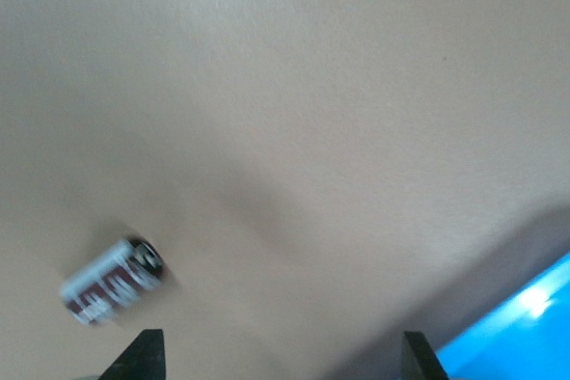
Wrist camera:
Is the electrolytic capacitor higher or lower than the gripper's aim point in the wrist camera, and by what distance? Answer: up by 2.2 cm
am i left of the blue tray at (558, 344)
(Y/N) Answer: Y
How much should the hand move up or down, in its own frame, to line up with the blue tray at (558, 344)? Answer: down by 3.5 cm
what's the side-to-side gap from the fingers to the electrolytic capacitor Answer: left by 8.4 cm
